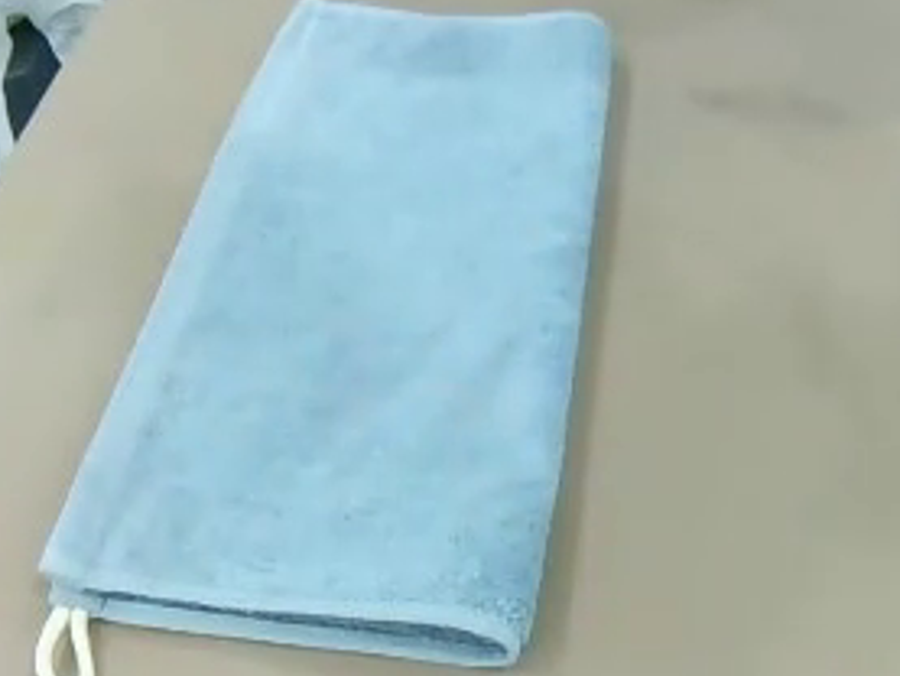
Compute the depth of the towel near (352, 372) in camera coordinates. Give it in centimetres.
45.5
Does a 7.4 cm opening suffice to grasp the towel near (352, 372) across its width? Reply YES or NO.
NO
